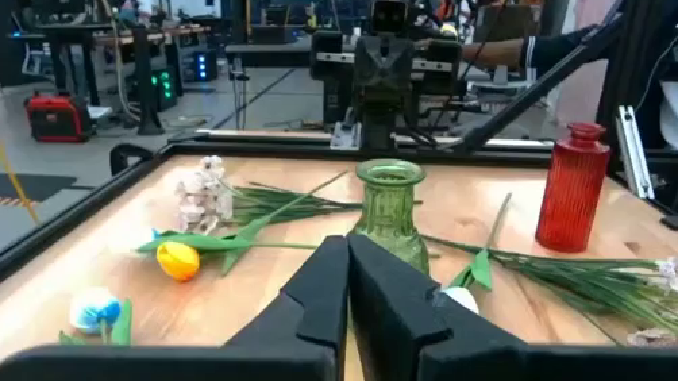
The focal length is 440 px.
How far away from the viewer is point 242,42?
1.349 metres

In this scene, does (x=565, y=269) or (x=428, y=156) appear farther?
(x=428, y=156)

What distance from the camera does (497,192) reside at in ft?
2.113

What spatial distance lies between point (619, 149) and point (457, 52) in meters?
0.342

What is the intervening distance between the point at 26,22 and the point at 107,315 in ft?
14.416

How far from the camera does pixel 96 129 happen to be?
4.021 m

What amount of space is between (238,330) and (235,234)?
137 millimetres

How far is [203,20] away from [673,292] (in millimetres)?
5855

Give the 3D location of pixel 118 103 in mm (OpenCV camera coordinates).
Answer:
(-2302, -907, 4374)

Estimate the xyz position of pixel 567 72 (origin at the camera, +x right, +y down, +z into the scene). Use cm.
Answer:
(35.2, -18.3, 69.8)

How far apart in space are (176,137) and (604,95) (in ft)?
2.394

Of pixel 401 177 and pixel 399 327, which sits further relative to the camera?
pixel 401 177

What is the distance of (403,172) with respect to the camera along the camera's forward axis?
32.5cm

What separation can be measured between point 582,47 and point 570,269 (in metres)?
0.426

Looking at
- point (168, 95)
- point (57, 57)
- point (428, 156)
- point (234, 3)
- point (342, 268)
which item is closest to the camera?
point (342, 268)

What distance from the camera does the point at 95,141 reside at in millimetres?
3712

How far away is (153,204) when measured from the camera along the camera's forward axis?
56.9 cm

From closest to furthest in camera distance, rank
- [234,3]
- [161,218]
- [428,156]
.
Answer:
[161,218], [428,156], [234,3]

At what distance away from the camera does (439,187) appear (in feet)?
2.149

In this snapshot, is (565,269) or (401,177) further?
(565,269)

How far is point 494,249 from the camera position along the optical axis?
478mm

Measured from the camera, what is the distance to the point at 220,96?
5.109 meters

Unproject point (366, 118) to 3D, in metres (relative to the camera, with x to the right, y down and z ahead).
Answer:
(0.045, -0.121, 0.736)
